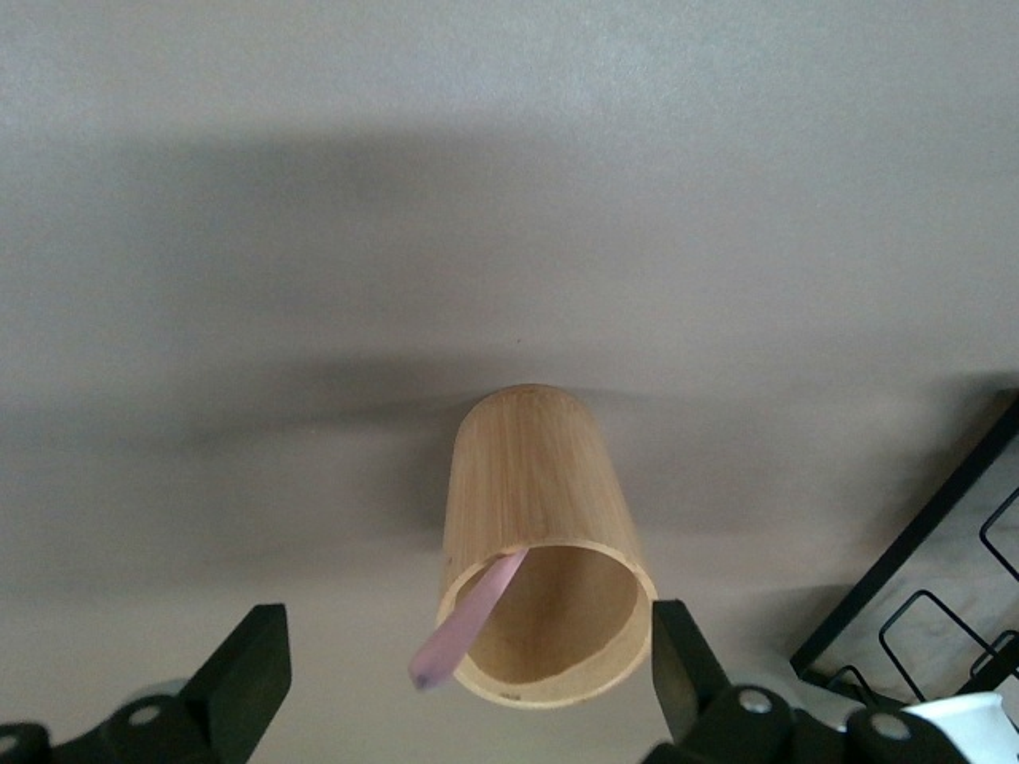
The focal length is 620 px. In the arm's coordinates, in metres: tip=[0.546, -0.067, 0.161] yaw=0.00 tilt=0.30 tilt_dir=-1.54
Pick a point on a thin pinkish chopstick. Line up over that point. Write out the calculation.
Thin pinkish chopstick: pixel (465, 623)
Spot straight below the gripper: (472, 608)
Gap right in the image ≈ -0.001 m
Gap up in the image ≈ 0.006 m, after correcting for the viewing angle (in raw pixels, the point is below the landing spot)
Image right, in the arm's axes = (cos(yaw), sin(yaw)) = (cos(0.00), sin(0.00)) = (1.000, 0.000)
Image up, in the arm's axes = (-sin(yaw), cos(yaw)) = (0.000, 1.000)
Move = gap right × image right + gap up × image up = -0.001 × (1.000, 0.000) + 0.006 × (0.000, 1.000) = (-0.001, 0.006) m
New position = tip + move = (0.546, -0.067) + (-0.001, 0.006) = (0.545, -0.061) m
Distance to move = √((-0.001)² + 0.006²) = 0.006 m
Lined up to begin with (within 0.02 m)? 0.006 < 0.02, so yes
